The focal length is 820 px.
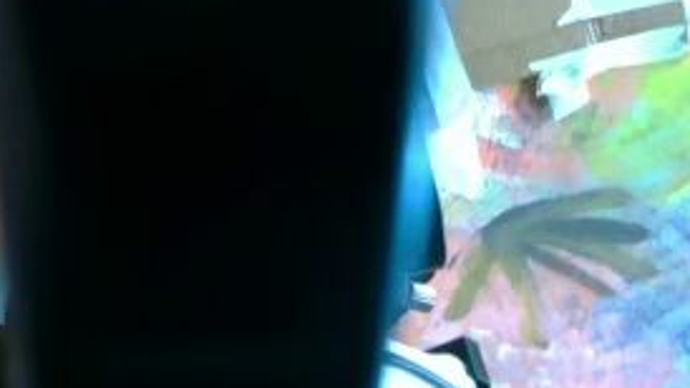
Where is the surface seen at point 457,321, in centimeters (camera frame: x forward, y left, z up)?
(124.3, -15.1, -17.7)

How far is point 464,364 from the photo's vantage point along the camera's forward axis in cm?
49.6

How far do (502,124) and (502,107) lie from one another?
0.082 ft

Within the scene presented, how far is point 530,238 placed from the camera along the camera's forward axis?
1181 mm

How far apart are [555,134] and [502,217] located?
13.4cm

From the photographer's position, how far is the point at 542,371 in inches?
51.56

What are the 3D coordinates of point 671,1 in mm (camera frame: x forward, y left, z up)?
(1023, -376, 230)

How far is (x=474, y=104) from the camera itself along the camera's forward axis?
106.2 centimetres

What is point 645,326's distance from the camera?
50.52 inches

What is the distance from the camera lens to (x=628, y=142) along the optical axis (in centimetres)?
111.9

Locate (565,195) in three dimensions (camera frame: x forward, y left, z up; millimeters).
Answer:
(1150, -281, 3)

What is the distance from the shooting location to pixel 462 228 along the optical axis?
1.159 meters

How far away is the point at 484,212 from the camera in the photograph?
3.775 feet

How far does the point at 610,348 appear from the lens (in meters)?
1.297
